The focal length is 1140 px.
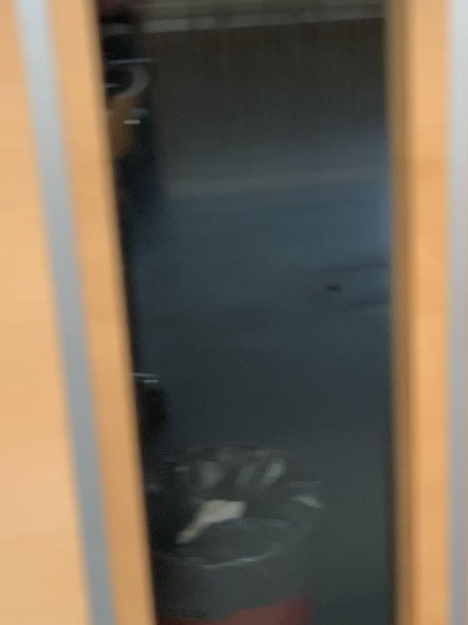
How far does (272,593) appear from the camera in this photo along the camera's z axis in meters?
2.31

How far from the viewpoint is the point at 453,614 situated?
2.31 metres

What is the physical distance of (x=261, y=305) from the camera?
12.0 ft

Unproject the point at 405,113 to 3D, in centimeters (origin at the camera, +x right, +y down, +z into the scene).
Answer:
(24, -27, 155)

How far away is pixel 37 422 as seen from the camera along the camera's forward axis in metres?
1.66

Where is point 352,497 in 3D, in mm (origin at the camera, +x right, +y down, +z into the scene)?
(273, 420, 2678)

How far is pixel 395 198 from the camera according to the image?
5.35 ft

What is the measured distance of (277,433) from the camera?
117 inches

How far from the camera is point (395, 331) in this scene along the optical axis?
1.70 metres

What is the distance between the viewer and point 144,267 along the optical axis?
397 cm

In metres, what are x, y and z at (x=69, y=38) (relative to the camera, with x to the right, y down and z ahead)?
(-0.21, -0.35, 1.45)

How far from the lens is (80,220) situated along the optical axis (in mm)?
1558
